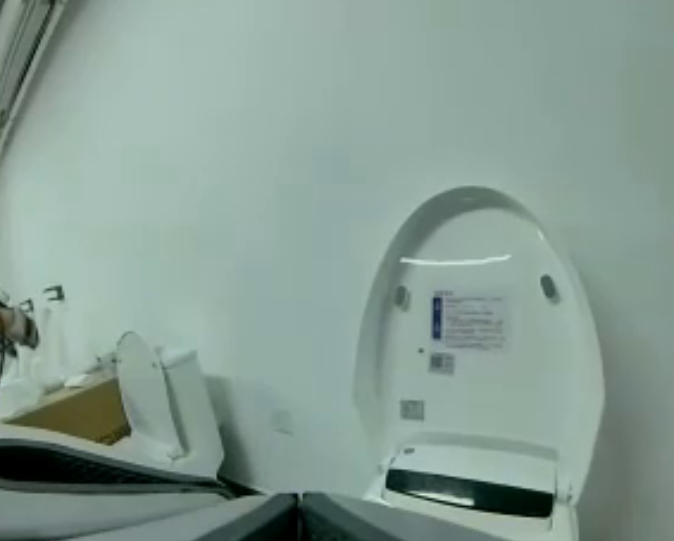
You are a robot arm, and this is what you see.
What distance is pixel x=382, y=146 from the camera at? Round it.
It's roughly 77 cm from the lens.
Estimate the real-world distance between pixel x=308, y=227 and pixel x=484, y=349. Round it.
Roughly 51 cm.
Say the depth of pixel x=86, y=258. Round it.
The depth is 173 cm.
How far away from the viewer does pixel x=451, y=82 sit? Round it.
Pixel x=451, y=82 sits about 68 cm away.
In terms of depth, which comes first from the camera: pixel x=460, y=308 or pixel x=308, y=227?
Looks like pixel x=460, y=308.
